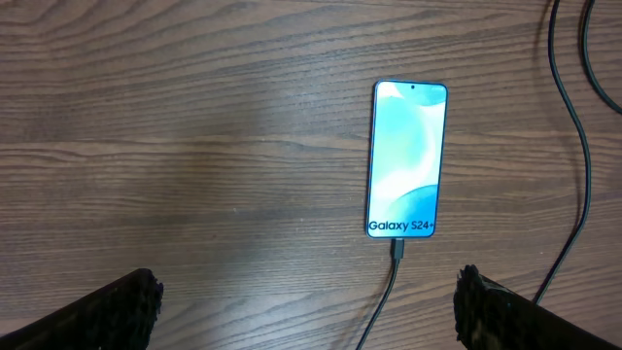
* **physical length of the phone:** 157 mm
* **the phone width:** 75 mm
